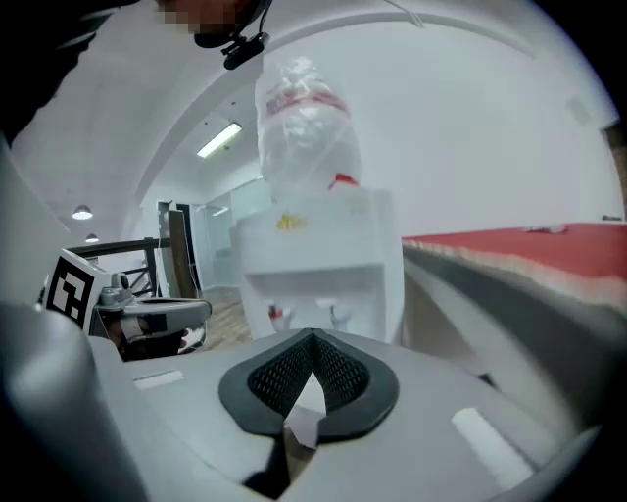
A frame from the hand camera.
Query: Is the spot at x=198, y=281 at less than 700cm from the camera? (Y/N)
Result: Y
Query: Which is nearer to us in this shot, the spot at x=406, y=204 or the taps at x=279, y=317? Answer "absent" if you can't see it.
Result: The taps at x=279, y=317
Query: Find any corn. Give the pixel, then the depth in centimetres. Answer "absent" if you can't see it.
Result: absent
